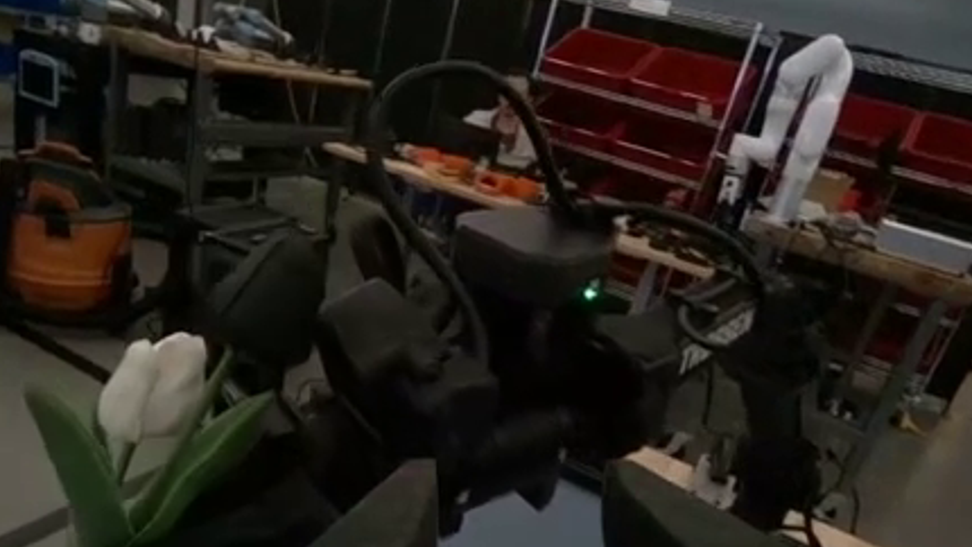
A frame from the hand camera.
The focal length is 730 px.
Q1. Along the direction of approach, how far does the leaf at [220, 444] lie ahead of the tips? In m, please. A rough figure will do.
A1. 0.14 metres

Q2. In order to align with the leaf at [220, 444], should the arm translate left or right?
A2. left

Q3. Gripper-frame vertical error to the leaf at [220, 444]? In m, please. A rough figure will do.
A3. down by 0.06 metres

